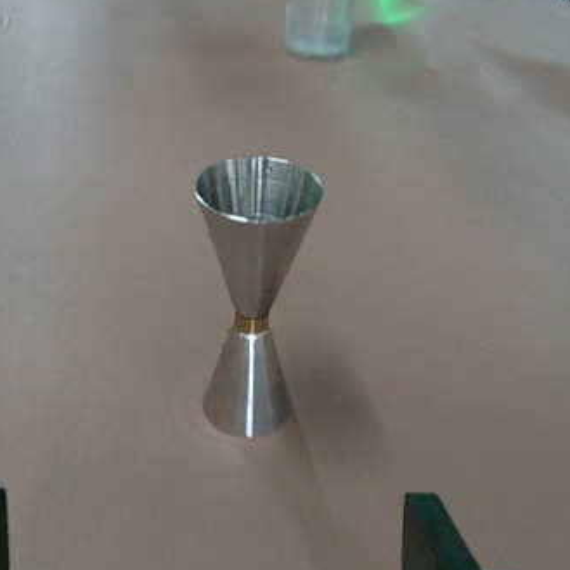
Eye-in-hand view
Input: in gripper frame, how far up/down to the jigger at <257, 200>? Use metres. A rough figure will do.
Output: 0.07 m up
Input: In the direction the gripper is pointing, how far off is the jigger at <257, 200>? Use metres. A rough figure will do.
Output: 0.11 m
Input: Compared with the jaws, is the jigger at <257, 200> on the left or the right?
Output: right
